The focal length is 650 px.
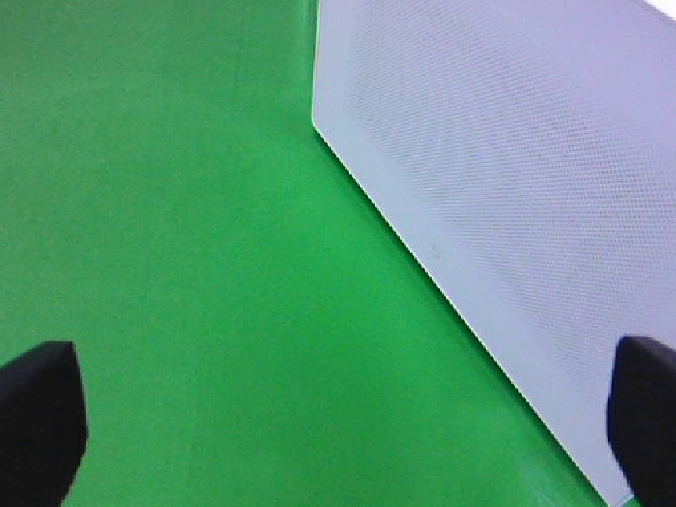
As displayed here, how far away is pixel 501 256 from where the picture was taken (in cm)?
34.4

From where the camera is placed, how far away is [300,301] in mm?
422

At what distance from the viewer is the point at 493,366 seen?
39.7 centimetres

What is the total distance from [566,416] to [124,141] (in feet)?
1.225

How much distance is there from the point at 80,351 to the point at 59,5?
398 millimetres

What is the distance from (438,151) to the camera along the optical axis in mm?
360

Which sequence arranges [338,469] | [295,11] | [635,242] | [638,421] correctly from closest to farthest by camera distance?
[638,421]
[635,242]
[338,469]
[295,11]

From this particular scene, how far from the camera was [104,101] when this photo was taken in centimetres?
54.3

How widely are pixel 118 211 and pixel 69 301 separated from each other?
7.9 centimetres

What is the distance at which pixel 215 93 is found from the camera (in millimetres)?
554

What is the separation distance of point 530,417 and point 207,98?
0.357 m

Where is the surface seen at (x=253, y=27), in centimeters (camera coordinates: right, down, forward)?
(-8.1, -21.7, 62.0)

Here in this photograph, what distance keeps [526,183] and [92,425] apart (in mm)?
263

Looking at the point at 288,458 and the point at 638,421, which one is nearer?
the point at 638,421

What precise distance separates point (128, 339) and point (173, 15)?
0.362 metres

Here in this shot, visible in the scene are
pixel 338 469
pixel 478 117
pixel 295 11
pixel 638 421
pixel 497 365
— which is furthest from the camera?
pixel 295 11

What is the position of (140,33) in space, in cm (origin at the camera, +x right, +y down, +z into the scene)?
(-18.4, -20.5, 60.7)

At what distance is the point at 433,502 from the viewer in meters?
0.346

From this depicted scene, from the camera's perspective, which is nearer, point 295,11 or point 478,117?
point 478,117

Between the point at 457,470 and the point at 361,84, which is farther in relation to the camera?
the point at 361,84

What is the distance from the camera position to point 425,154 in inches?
14.68

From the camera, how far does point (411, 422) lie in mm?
373

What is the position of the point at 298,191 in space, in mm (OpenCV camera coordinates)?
(-30, -46, 484)
